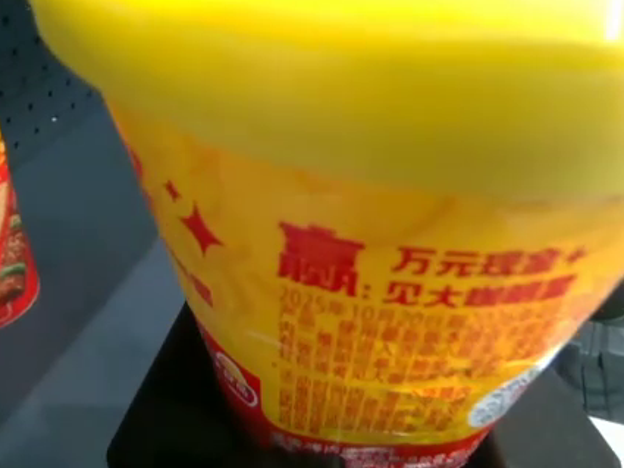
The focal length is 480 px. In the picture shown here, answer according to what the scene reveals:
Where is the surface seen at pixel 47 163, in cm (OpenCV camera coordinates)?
(-25.2, -6.7, 45.3)

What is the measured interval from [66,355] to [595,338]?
1.559 feet

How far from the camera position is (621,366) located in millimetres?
459

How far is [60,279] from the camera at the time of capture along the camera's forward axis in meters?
0.363

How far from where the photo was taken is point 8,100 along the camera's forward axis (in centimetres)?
41.2

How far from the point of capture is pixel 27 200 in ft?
1.355

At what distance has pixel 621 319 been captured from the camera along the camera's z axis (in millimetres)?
498

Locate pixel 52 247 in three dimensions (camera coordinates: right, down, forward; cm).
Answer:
(-21.0, 1.1, 38.3)

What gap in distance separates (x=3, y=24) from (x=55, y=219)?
161 millimetres

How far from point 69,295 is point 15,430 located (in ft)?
0.348

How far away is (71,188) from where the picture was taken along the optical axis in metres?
0.438

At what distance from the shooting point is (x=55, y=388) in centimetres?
30.1

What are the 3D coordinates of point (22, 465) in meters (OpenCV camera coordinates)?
(-0.166, 0.133, 0.265)

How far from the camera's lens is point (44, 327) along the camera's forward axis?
32.9 cm

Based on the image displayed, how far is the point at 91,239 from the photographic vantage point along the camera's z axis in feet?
1.316
